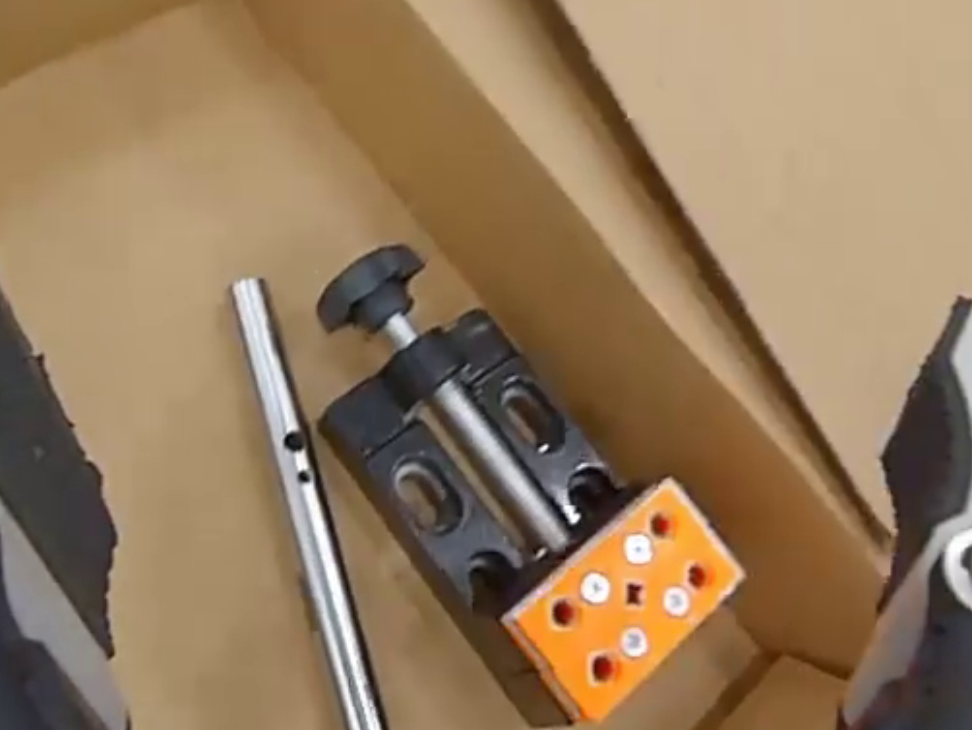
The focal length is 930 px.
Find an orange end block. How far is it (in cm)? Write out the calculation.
Pixel: (653, 572)
Endpoints: (544, 678), (706, 522)
Size in pixels = √((706 − 544)² + (678 − 522)²) = 225 px
Physical size ≈ 5.7 cm
Depth = focal length × physical size ÷ size in pixels = 930 × 5.7 ÷ 225 = 23.6 cm
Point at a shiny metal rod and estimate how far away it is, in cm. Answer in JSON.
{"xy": [293, 452], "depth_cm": 25.9}
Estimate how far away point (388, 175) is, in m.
0.30
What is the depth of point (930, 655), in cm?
7.6
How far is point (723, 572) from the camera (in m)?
0.23
